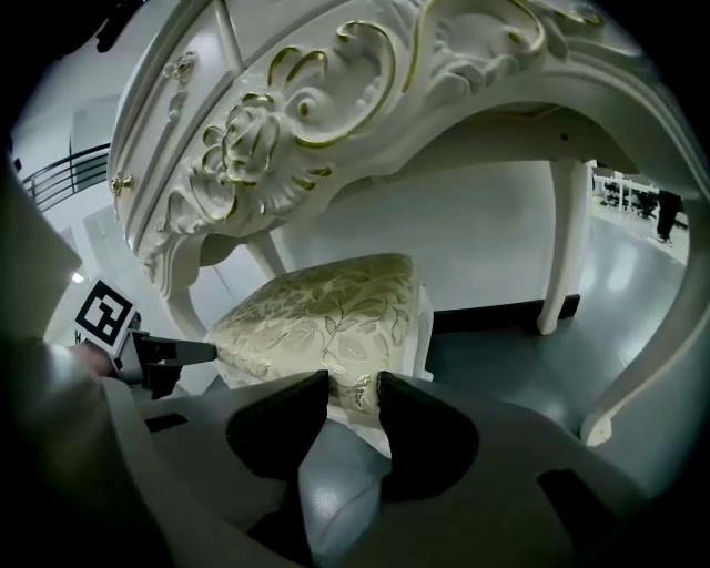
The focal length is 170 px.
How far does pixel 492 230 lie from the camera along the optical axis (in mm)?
370

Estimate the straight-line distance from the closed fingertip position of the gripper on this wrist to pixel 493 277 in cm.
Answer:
55.2

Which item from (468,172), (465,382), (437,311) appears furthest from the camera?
(437,311)

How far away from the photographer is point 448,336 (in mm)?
553

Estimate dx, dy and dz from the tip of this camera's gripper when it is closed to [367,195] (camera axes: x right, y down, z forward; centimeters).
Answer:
(4.1, -30.6, 32.7)

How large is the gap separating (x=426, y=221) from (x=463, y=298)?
291 millimetres

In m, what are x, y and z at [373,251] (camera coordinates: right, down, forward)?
(0.056, -0.111, 0.520)

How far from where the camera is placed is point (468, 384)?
402 millimetres

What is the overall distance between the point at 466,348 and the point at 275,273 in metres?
0.721

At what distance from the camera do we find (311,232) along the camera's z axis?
551mm

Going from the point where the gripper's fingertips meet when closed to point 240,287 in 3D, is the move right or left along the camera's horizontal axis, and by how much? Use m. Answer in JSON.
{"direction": "left", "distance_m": 0.640}

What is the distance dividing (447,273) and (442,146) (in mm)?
352

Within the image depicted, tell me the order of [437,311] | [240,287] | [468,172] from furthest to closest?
[240,287], [437,311], [468,172]

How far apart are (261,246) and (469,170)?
2.134 feet

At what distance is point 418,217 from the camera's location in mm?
424

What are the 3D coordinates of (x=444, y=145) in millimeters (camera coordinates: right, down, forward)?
(210, -334, 300)

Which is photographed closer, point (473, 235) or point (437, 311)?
point (473, 235)

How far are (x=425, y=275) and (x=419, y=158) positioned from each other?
1.105 feet

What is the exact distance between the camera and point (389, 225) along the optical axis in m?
0.461

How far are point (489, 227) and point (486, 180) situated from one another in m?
0.126

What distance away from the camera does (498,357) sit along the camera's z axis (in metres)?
0.412

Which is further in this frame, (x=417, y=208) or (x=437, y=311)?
(x=437, y=311)

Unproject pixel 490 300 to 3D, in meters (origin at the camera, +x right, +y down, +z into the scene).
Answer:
(0.456, 0.046, 0.475)

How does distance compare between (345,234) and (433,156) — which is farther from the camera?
(345,234)

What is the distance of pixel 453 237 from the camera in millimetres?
421

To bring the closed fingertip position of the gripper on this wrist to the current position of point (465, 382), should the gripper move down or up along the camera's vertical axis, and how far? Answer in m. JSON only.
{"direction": "down", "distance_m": 0.235}

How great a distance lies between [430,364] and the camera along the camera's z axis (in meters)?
0.506
